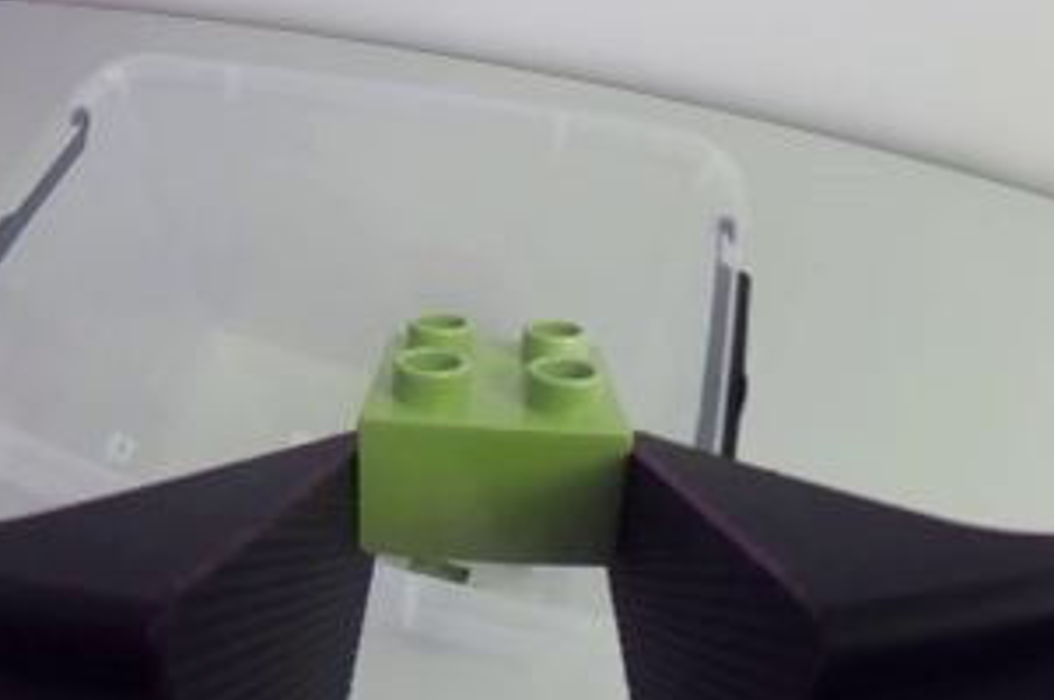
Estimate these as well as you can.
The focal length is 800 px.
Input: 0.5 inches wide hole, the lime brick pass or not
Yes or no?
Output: No
